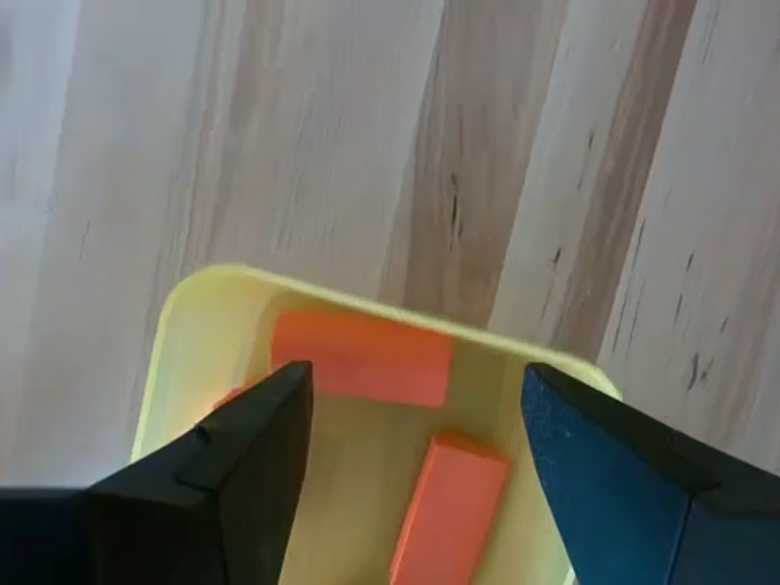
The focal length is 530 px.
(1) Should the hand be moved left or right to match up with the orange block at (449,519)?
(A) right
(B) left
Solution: (A) right
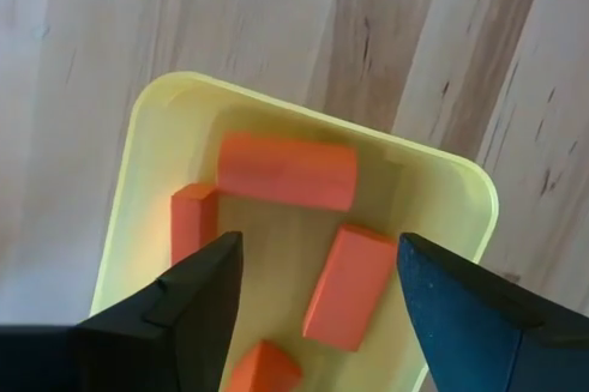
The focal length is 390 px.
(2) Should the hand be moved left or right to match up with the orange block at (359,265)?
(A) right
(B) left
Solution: (A) right
